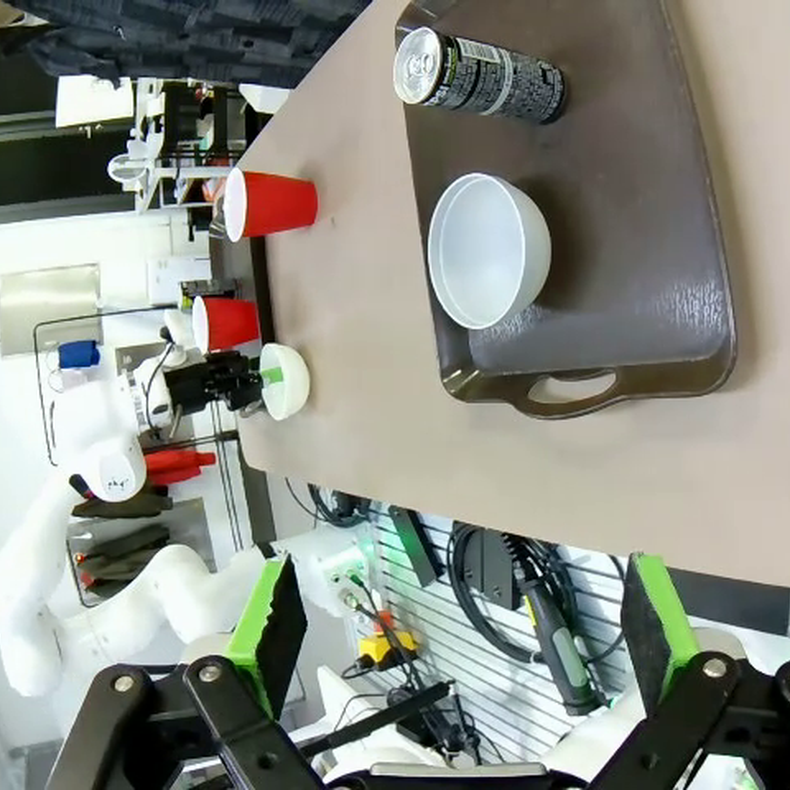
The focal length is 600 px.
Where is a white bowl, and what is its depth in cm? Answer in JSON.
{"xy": [487, 239], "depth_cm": 46.5}
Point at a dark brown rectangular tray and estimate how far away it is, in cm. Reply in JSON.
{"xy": [634, 303], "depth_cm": 38.5}
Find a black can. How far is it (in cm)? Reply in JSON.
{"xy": [448, 73], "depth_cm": 32.8}
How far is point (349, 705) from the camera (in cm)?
118.0
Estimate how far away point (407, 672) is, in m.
1.02
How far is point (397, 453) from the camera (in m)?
0.68
